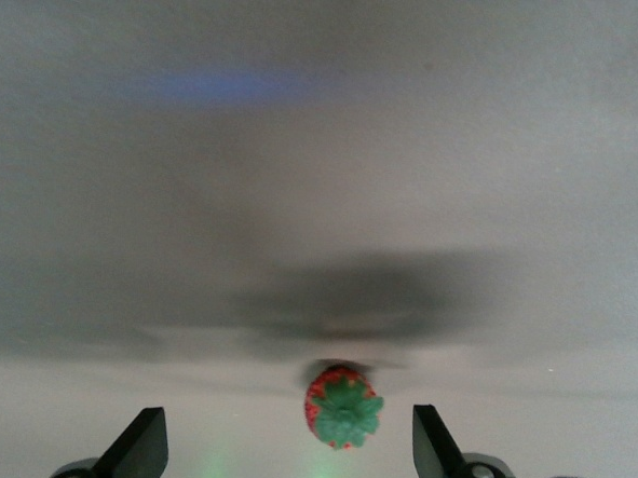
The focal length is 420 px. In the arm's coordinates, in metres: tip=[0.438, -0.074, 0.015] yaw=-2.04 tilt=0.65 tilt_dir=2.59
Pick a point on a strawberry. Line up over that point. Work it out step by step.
Strawberry: pixel (342, 406)
Going straight down, the gripper lands at: (294, 366)
Error right in the picture ≈ 0.021 m
Error up in the picture ≈ 0.003 m
Picture right, in the arm's axes = (cos(yaw), sin(yaw)) = (cos(-2.04), sin(-2.04)) = (-0.452, -0.892)
Picture up, in the arm's axes = (-sin(yaw), cos(yaw)) = (0.892, -0.452)
Move = error right × picture right + error up × picture up = 0.021 × (-0.452, -0.892) + 0.003 × (0.892, -0.452) = (-0.007, -0.020) m
Goal = tip + move = (0.438, -0.074) + (-0.007, -0.020) = (0.431, -0.094) m
Distance to move = √((-0.007)² + (-0.020)²) = 0.021 m
Already lined up (within 0.02 m)? 0.021 ≥ 0.02, so no
